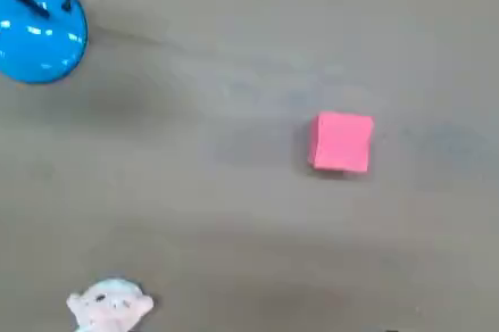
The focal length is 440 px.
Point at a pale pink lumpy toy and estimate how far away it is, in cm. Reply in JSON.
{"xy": [108, 310], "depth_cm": 57.1}
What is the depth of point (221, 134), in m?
0.603
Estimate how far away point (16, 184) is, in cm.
59.8
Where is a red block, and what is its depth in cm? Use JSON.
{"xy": [340, 134], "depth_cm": 49.0}
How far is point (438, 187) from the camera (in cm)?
62.4
